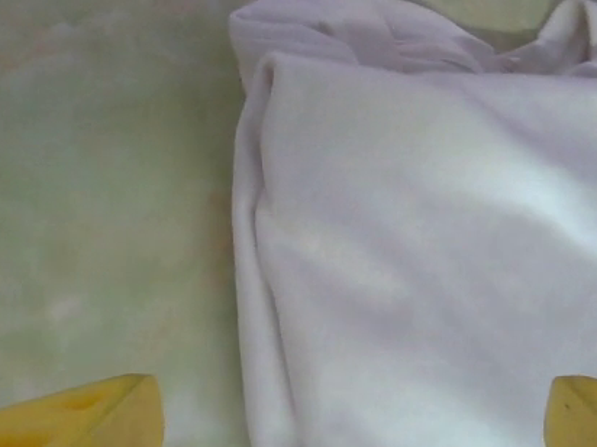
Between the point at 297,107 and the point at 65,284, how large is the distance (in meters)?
0.080

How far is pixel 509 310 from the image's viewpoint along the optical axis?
0.187 metres

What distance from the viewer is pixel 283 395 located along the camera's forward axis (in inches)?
6.49

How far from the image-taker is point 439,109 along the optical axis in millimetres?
167

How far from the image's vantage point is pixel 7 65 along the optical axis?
0.158 metres

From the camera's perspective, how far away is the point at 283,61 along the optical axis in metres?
0.151

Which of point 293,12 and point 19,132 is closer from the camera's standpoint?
point 19,132

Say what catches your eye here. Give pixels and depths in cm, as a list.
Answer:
- shirt [491,278]: 18.5 cm

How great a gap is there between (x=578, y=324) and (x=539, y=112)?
0.264 feet

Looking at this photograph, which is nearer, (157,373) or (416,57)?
(157,373)

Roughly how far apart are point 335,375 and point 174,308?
52 millimetres

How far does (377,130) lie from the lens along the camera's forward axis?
0.537 feet

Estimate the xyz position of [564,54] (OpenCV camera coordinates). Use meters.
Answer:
(0.125, -0.079, 0.252)

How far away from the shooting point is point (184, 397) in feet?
0.574

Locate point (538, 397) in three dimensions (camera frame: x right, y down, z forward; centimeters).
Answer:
(8.0, 5.8, 18.6)

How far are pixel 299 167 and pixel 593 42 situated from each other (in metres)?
0.177

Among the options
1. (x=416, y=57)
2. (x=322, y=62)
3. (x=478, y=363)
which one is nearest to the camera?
(x=322, y=62)

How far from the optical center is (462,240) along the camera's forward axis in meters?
0.179
